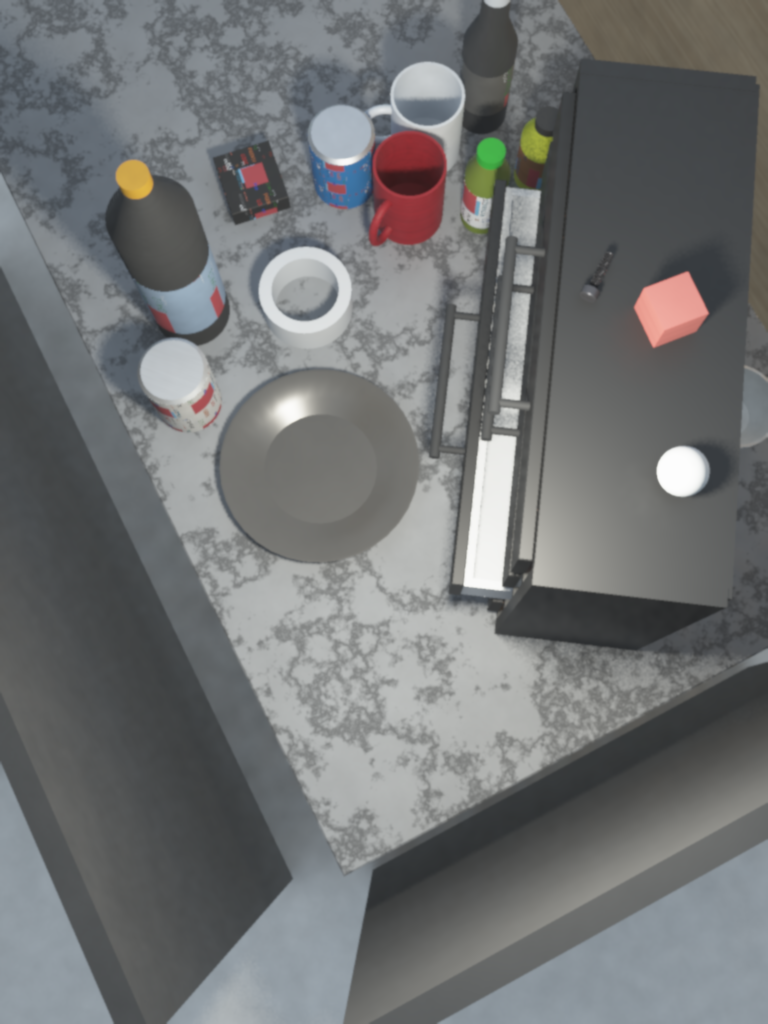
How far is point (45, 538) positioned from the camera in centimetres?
127.2

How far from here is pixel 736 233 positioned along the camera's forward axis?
962 millimetres

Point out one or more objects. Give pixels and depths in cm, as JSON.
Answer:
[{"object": "bottle", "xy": [534, 149], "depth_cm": 126.2}, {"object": "plate", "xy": [319, 465], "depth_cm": 127.3}]

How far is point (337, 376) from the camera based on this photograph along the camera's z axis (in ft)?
4.193

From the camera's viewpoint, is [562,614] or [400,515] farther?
[400,515]

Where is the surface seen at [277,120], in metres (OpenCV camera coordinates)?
(-0.129, -0.473, 1.372)

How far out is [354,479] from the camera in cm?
126.9

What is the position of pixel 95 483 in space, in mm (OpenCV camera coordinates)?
(-486, -48, 1913)

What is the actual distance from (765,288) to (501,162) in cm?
61.1

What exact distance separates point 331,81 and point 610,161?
53.0 centimetres

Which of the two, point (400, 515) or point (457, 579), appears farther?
point (400, 515)

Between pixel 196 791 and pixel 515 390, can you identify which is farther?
pixel 196 791

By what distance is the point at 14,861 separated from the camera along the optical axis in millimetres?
1891

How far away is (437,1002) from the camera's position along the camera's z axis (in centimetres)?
72.2

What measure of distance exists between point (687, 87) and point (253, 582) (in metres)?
0.659

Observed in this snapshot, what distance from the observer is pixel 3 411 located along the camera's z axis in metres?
1.408

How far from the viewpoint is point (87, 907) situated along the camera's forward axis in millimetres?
800

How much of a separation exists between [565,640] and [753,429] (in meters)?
0.323
